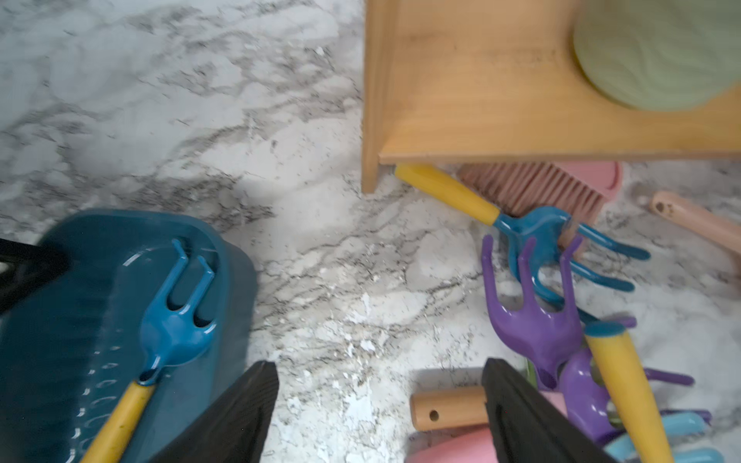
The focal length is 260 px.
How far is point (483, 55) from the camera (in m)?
0.195
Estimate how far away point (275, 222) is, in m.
0.255
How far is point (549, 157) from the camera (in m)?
0.180
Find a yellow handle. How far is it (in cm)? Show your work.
Position in the image: (106, 449)
Edges: (108, 418), (132, 433)
Size in pixels = sqrt((132 - 108)^2 + (433 - 418)^2) = 28 px
True size: about 2.2 cm
Distance from the camera = focal length * true size / size in pixels = 260 * 2.2 / 28 = 20.4 cm
